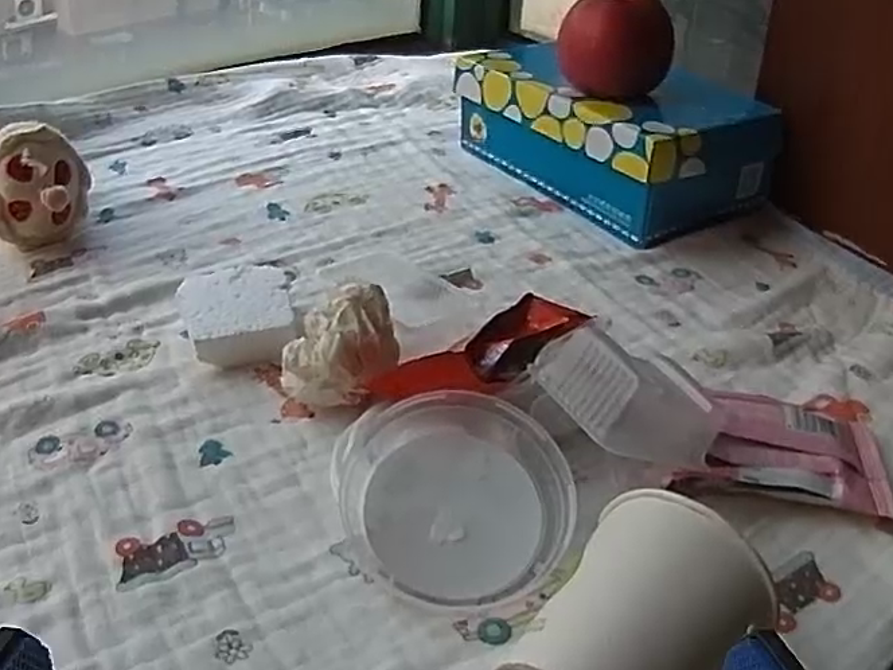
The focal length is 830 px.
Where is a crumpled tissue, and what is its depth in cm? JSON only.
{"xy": [339, 339], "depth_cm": 38.2}
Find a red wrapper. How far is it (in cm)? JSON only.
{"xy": [491, 357], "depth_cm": 36.1}
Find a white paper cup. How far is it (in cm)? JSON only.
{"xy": [632, 633], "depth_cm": 23.9}
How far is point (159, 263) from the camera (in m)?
0.530
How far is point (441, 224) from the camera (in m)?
0.573
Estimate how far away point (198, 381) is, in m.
0.431
